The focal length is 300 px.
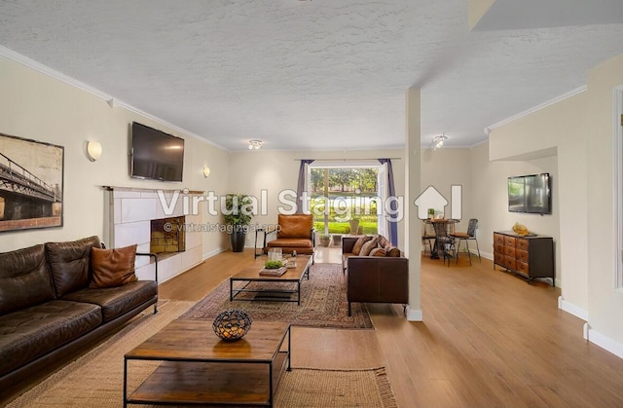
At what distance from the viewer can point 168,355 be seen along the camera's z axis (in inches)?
69.4

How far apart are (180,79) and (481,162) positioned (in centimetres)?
619

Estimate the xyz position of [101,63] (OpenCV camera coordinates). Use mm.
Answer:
(-1957, -1308, 2820)

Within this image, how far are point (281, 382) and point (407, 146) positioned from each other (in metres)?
2.65

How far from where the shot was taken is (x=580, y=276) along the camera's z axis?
134 inches

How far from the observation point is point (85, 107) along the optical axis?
3.40 meters

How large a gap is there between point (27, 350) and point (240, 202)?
543 cm

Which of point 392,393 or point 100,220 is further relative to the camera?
point 100,220

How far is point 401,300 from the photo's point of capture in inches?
131

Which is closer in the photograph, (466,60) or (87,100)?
(466,60)

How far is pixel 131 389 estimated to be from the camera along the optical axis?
204cm

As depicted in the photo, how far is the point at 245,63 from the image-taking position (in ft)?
9.29

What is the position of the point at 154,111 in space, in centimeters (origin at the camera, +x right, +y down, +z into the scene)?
(-227, -134, 438)

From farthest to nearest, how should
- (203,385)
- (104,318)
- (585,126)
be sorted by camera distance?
(585,126)
(104,318)
(203,385)

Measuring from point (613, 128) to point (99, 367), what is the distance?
4.55 m

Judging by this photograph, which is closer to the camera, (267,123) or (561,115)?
(561,115)

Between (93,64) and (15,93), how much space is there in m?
0.68

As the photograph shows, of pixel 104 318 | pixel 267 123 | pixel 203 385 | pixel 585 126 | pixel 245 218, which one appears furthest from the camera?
pixel 245 218

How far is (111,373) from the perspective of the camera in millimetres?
2230

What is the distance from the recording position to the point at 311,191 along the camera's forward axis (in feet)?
25.7

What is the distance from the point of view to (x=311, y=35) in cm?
233

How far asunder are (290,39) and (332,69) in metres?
0.67

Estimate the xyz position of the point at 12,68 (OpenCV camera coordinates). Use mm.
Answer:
(-2606, -1178, 2633)
